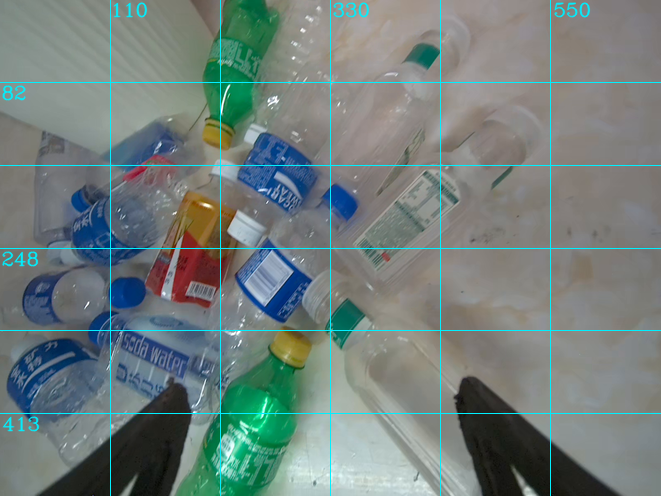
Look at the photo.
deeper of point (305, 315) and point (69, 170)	point (69, 170)
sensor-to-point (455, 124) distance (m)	0.252
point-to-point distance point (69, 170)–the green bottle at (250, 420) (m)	0.374
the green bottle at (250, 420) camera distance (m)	0.199
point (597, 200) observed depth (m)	0.213
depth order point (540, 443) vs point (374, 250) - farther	point (374, 250)
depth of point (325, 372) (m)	0.247
